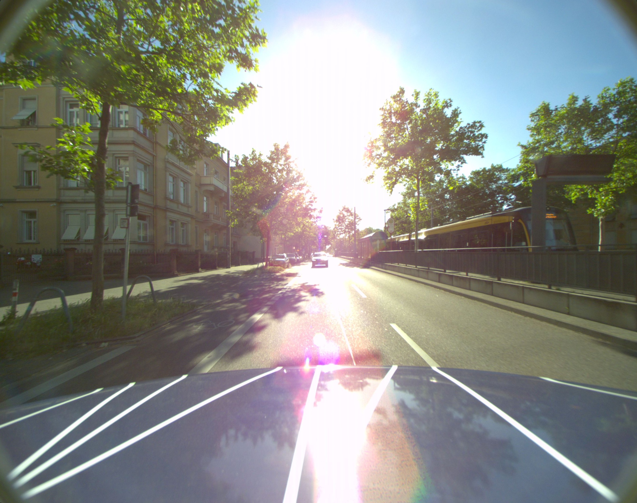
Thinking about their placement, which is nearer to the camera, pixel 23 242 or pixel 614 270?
pixel 614 270

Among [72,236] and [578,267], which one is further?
[72,236]

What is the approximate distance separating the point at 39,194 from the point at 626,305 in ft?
91.0

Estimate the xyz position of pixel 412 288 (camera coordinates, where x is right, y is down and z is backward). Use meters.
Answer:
(4.14, 1.57, -10.04)

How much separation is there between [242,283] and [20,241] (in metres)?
16.7

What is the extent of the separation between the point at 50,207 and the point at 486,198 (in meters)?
53.7

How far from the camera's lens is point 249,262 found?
30.7 m

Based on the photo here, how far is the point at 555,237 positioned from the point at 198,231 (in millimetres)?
28469

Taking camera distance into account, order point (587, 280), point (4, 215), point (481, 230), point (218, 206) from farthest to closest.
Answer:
point (218, 206), point (4, 215), point (481, 230), point (587, 280)

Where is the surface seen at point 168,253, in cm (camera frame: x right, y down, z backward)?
(-1085, -2, -1606)

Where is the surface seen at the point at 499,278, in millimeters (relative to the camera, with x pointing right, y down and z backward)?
(5132, 708, -6392)

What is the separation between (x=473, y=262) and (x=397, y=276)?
660cm

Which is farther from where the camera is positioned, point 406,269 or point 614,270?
point 406,269

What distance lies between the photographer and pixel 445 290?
8762mm

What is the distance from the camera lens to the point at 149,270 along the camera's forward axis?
1477 cm

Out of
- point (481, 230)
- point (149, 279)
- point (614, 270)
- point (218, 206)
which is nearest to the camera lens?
point (614, 270)

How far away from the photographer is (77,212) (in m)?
15.8

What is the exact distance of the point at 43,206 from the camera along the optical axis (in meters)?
15.5

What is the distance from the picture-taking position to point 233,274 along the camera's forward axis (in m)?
17.1

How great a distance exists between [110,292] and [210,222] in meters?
16.9

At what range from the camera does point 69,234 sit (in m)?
15.8

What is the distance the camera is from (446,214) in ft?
160

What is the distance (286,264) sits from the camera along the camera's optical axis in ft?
79.6
